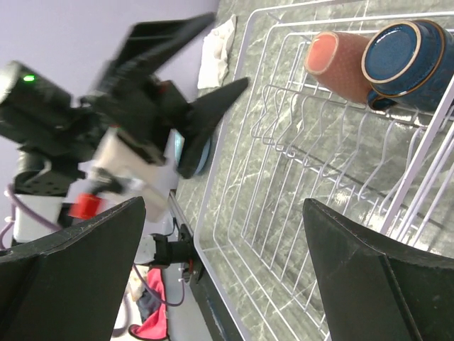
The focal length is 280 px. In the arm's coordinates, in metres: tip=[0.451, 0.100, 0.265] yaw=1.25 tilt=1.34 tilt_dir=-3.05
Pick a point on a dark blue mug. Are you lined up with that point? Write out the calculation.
Dark blue mug: at (407, 65)
Going straight down, the gripper lands at: (450, 216)
Error right in the picture ≈ 0.034 m (as if seen from straight overhead; perspective puts the point's pixel left of the landing spot)
Error up in the picture ≈ 0.111 m
Picture right, in the arm's axes = (cos(yaw), sin(yaw)) = (cos(1.25), sin(1.25)) = (0.315, 0.949)
Picture up, in the arm's axes = (-sin(yaw), cos(yaw)) = (-0.949, 0.315)
Move = error right · picture right + error up · picture up = 0.034 · (0.315, 0.949) + 0.111 · (-0.949, 0.315) = (-0.095, 0.067) m
New position = tip + move = (0.451, 0.100) + (-0.095, 0.067) = (0.356, 0.167) m
Distance to move = √((-0.095)² + 0.067²) = 0.116 m
Lined up (within 0.02 m)? 0.116 ≥ 0.02, so no
